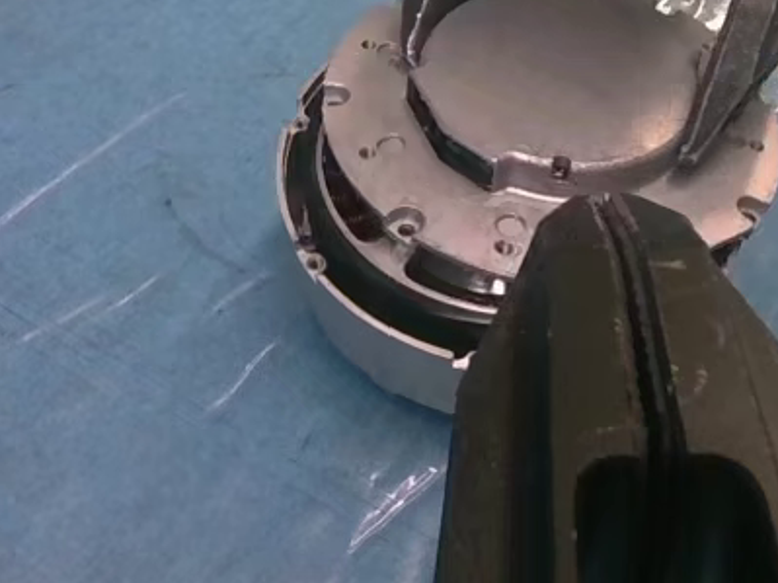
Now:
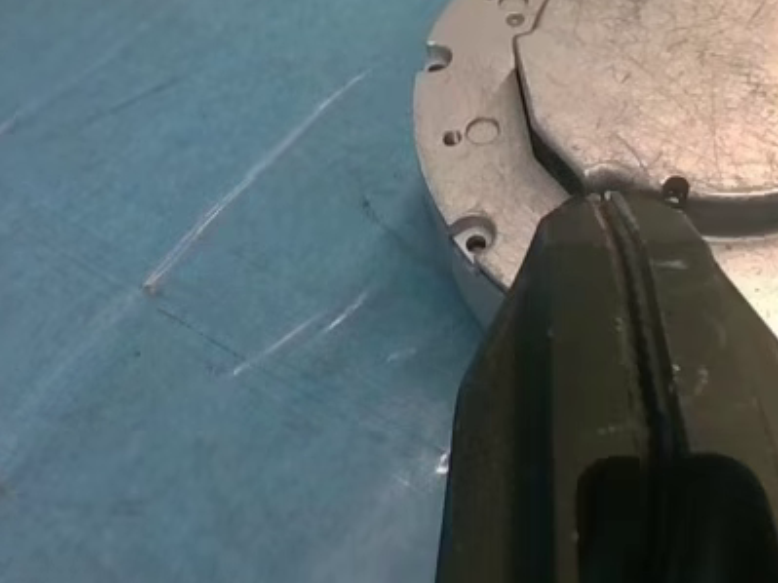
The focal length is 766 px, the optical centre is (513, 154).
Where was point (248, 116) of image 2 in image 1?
[73, 121]
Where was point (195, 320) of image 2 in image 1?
out of view
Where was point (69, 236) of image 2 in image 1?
out of view
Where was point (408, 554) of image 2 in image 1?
[156, 486]
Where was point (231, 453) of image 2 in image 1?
[12, 404]
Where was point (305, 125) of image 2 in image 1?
[124, 132]
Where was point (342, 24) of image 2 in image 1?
[172, 47]
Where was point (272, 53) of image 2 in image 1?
[104, 68]
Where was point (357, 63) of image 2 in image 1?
[181, 82]
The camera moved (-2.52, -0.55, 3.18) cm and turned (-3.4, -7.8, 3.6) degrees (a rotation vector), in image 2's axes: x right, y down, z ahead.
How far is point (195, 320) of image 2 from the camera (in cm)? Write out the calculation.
Same point in image 1: out of view, so can't triangulate
Estimated depth ≈ 13.9 cm
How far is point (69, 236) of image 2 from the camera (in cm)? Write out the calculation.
Same point in image 1: out of view, so can't triangulate
Estimated depth ≈ 15.2 cm
